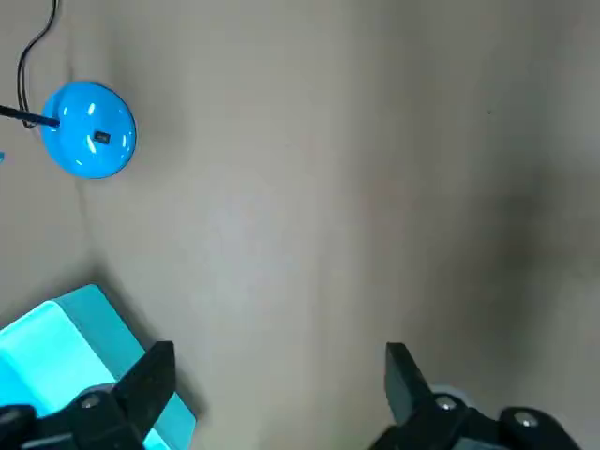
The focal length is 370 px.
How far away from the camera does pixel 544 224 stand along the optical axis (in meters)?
0.554

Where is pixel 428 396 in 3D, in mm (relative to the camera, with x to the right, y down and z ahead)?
(36, 47, 103)

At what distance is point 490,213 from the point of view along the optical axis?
554mm

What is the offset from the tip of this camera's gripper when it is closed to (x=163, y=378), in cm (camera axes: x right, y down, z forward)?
(-4.2, 0.3, -2.5)

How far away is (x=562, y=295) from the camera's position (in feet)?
1.887

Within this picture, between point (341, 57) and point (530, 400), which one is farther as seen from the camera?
point (530, 400)

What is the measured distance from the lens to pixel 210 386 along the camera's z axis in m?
0.628

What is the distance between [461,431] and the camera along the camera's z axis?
87mm

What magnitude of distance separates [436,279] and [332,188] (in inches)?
8.68

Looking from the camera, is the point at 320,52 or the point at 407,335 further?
the point at 407,335

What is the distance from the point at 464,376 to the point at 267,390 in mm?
334

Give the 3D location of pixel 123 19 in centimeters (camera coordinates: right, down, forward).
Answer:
(-25.8, -30.5, 52.0)

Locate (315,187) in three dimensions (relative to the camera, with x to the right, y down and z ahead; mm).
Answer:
(21, -65, 557)

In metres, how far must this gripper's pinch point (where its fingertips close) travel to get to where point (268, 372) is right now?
0.503

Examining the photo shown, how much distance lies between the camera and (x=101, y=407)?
9.5 cm

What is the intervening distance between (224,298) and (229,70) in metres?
0.352

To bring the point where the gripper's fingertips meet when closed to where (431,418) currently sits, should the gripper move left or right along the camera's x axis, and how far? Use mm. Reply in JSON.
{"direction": "right", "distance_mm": 41}

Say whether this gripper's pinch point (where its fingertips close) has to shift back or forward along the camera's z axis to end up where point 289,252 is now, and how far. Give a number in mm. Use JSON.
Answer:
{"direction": "forward", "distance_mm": 421}

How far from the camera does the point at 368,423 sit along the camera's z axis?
0.630 meters

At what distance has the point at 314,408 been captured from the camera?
628mm

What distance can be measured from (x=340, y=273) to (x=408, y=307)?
123 millimetres

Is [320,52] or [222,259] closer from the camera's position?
[320,52]

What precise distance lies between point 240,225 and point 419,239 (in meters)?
0.280

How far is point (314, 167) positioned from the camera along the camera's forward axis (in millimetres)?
551

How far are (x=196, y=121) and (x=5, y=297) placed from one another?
0.446 metres
